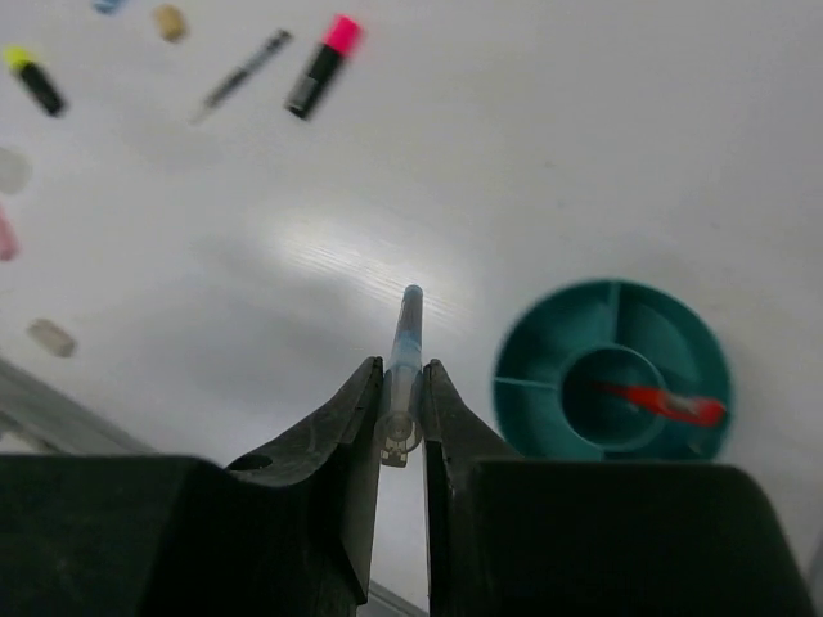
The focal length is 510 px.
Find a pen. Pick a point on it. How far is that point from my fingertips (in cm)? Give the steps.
Where the fingertips would meet: pixel (402, 369), depth ≈ 14.9 cm
Pen: pixel (235, 80), depth ≈ 52.7 cm
Forward = object depth − fingertip depth = 52.7 − 14.9 = 37.8 cm
Right of the fingertips ≈ -19.1 cm
Down from the fingertips ≈ -25.6 cm
Total distance = √(forward² + right² + down²) = √(37.8² + (-19.1)² + (-25.6)²) = 49.5 cm
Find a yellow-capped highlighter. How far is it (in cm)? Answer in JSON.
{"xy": [39, 80], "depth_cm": 58.3}
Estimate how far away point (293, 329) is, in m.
0.486
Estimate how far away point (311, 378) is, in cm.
47.7
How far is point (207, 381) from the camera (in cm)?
50.6
